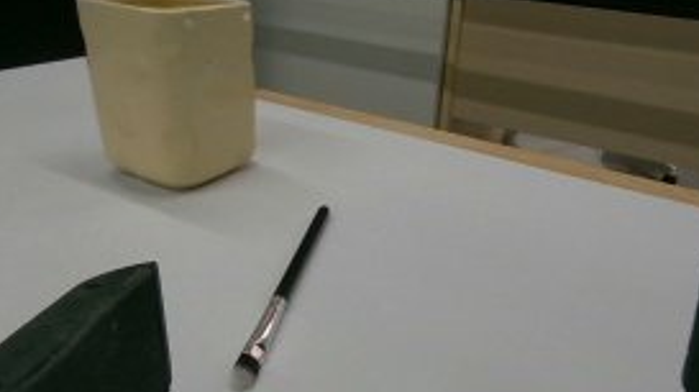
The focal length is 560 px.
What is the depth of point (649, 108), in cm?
132.9
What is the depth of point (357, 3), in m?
1.564
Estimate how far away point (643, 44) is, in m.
1.273
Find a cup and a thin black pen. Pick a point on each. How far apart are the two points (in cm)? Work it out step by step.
Cup: pixel (167, 37), depth ≈ 30.5 cm
Thin black pen: pixel (257, 347), depth ≈ 22.3 cm
Gap in the image plane ≈ 16.9 cm
Depth gap = 30.5 − 22.3 = 8.2 cm
Straight-line distance = √(gap in the image plane² + depth gap²) = √(16.9² + 8.2²) = 18.8 cm
